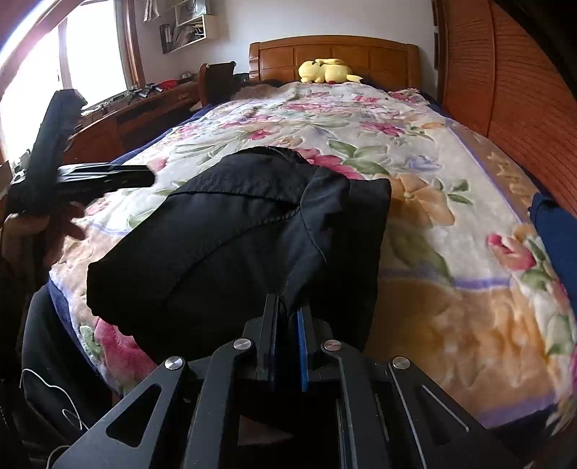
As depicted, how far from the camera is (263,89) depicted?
1.34m

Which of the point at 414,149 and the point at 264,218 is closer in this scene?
the point at 264,218

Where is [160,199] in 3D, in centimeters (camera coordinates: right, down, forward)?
(-25.4, -9.2, 39.3)

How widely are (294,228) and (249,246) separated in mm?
35

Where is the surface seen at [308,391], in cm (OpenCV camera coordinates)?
(0.7, 4.7, 6.1)

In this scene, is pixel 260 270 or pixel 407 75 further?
pixel 407 75

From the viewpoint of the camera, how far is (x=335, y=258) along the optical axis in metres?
0.14

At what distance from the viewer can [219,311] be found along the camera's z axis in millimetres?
130

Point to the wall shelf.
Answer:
[188, 28]

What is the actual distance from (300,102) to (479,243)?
44.07 inches

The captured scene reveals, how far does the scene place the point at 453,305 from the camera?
7.23 inches

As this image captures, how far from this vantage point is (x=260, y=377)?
6.1 centimetres

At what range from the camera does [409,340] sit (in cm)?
16.7

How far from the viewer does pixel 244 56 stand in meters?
1.46

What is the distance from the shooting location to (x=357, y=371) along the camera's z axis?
60mm

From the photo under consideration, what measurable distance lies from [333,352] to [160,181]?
1.840 ft

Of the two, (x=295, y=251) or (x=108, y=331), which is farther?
(x=108, y=331)

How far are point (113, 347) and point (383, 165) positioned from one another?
55.1 cm
